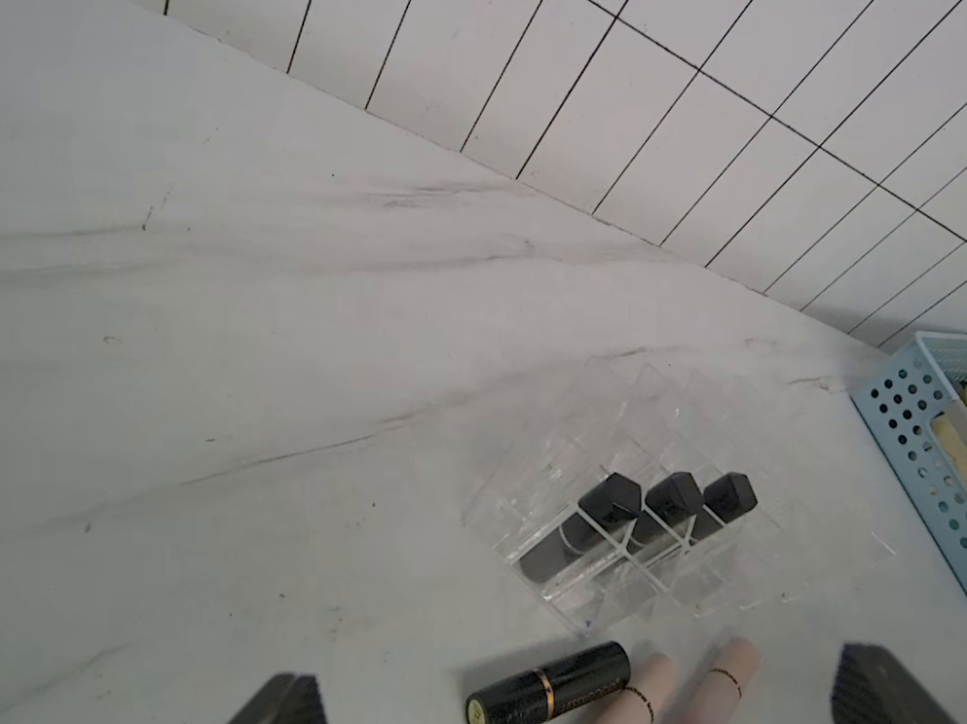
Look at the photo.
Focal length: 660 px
> right of the claw: the organizer near x=594, y=403?
A: Yes
B: No
A: Yes
> After going 5 inches forward, am I still short of the organizer near x=594, y=403?
A: No
B: Yes
B: Yes
